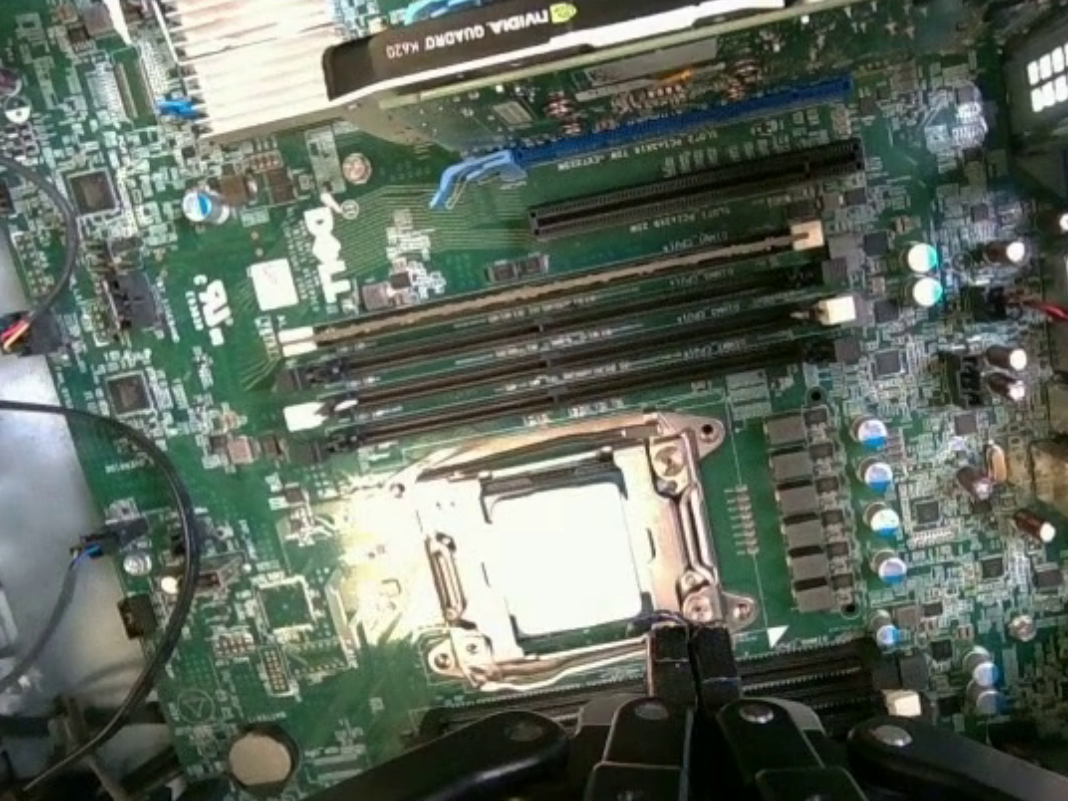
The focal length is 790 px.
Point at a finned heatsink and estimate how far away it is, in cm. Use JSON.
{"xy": [240, 34], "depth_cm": 20.4}
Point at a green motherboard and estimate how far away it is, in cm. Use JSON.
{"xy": [252, 586], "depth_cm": 24.4}
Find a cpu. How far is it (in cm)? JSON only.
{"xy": [564, 562], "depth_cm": 22.9}
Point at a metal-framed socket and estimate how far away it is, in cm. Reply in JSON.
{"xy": [678, 523], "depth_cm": 22.7}
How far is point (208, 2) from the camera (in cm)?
20.2
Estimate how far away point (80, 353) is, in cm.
23.2
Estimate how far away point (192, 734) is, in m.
0.255
